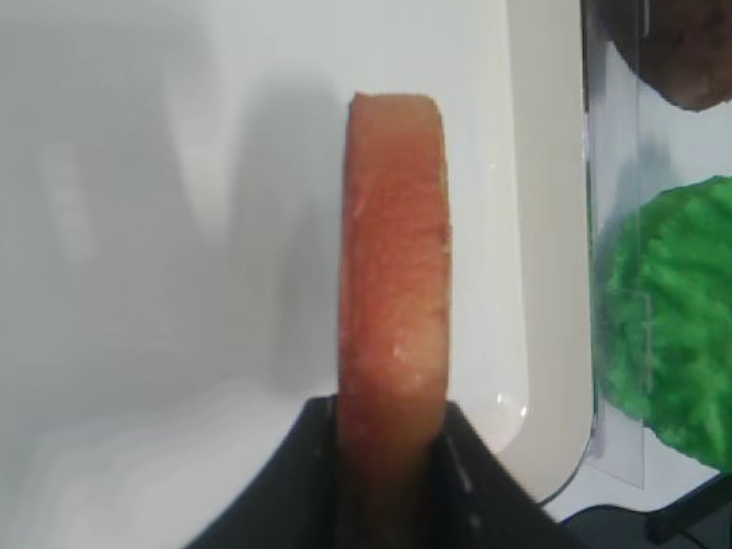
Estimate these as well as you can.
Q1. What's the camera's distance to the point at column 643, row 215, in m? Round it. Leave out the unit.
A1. 0.26

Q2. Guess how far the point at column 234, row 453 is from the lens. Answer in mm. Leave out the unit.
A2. 203

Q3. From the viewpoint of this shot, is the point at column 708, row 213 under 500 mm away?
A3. yes

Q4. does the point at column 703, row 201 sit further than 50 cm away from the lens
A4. no

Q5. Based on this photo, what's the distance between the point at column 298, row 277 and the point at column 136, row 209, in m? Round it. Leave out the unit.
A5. 0.05

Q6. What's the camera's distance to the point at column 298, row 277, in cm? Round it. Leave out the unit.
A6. 20

